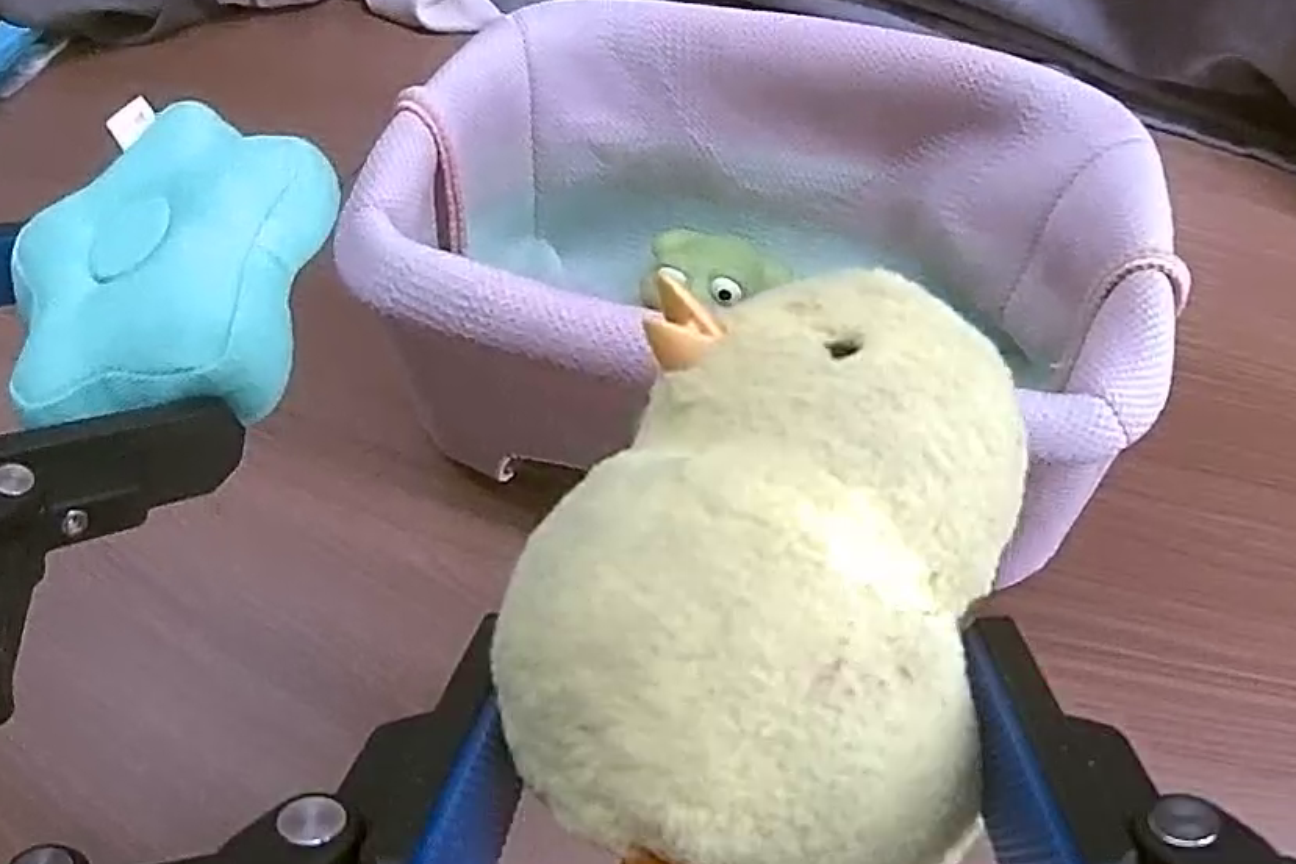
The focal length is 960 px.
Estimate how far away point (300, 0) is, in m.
0.56
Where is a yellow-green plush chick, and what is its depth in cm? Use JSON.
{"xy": [727, 661], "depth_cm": 8.2}
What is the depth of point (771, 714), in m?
0.08
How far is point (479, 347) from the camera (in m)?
0.24
